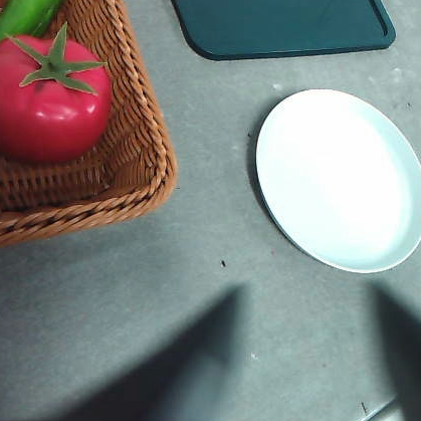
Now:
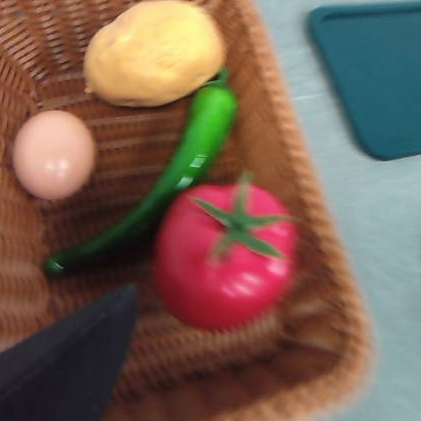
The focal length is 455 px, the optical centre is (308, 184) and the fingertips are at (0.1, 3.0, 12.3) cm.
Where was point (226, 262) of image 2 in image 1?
[40, 92]
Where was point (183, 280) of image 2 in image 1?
out of view
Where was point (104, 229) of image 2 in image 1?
out of view
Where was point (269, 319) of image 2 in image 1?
[94, 171]
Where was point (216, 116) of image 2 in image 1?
out of view
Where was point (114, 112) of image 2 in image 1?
out of view
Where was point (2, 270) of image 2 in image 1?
out of view
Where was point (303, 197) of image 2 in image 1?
[126, 60]
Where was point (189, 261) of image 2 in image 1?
[3, 89]
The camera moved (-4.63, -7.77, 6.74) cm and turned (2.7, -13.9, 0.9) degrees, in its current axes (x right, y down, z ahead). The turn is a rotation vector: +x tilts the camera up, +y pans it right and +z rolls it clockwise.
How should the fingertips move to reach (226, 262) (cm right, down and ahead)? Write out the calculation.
Same point in image 1: (40, 92)
Lens distortion: small
Without the rotation = (40, 92) rotated by (-2.7, 13.9, -0.9) degrees = (173, 125)
Parallax in y = 125 - 262 = -137 px
Pixels from centre = 125 - 184 = -59 px
Depth = (focal length * move down - pixels from centre * move ahead) / parallax = (455 * (-7.77) - (-59) * 6.74) / (-137) = (-3535.35 - (-397.66)) / (-137) = -3137.69 / (-137) = 22.9 cm
Right of the camera = (x - centre x) * depth / focal length = (226 - 308) * 22.9 / 455 = -4.1 cm
Down from the camera = (y - centre y) * depth / focal length = (262 - 184) * 22.9 / 455 = 3.9 cm
From the fingertips = (right, down, depth) - fingertips = (-4.1, 3.9, 22.9) - (0.1, 3.0, 12.3) = (-4.2, 0.9, 10.6) cm
Would closing now pinch that exact spot? no
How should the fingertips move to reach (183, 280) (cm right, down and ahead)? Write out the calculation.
Same point in image 1: out of view, so can't triangulate
Estimated depth ≈ 22.9 cm
Right of the camera = (x - centre x) * depth / focal length = (183 - 308) * 22.9 / 455 = -6.3 cm
Down from the camera = (y - centre y) * depth / focal length = (280 - 184) * 22.9 / 455 = 4.8 cm
From the fingertips = (right, down, depth) - fingertips = (-6.3, 4.8, 22.9) - (0.1, 3.0, 12.3) = (-6.4, 1.8, 10.6) cm
Would closing now pinch that exact spot? no
